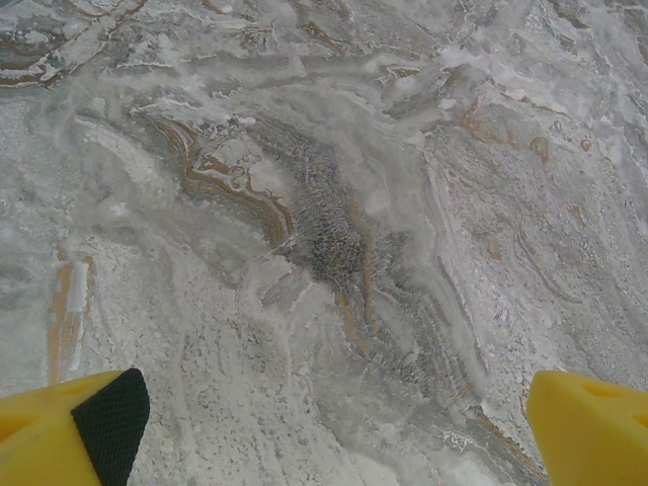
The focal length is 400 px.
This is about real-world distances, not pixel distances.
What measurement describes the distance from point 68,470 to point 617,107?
320 millimetres

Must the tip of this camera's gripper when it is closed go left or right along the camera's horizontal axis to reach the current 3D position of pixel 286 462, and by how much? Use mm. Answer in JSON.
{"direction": "left", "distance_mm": 18}

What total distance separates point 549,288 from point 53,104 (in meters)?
0.249

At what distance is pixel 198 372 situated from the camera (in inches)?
6.14

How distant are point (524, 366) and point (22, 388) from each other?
0.211 metres

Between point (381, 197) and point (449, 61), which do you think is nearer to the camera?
point (381, 197)

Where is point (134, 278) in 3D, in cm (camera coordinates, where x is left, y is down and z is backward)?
(7.8, 1.4, -15.9)

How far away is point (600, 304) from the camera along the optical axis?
0.690 ft

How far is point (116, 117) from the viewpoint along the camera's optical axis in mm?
173

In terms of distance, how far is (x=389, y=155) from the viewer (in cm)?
20.2

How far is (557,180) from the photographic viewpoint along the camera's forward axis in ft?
0.736

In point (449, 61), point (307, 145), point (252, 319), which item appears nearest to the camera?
point (252, 319)

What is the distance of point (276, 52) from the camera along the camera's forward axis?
0.201 m

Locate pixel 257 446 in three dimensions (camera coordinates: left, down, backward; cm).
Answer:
(2.8, 7.9, -15.4)

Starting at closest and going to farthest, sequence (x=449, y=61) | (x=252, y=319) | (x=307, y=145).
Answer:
1. (x=252, y=319)
2. (x=307, y=145)
3. (x=449, y=61)

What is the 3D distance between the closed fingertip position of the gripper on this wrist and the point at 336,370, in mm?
78

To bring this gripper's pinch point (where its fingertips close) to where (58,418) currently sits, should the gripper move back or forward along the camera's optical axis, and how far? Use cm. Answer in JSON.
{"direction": "back", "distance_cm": 2.6}

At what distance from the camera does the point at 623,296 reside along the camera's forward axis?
215 millimetres

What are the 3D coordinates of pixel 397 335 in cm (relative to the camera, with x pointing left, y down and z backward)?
(-3.1, 4.1, -17.9)

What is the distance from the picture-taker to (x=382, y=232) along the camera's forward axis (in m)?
0.190

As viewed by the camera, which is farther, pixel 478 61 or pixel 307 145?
pixel 478 61

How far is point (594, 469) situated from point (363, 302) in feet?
0.376

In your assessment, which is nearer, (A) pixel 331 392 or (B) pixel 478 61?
(A) pixel 331 392

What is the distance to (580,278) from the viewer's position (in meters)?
0.211

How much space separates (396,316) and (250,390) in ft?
0.232

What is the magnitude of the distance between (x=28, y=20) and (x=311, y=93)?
0.423 ft

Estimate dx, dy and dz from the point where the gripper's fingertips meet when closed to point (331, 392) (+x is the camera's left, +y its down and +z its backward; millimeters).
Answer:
(0, 27, -73)
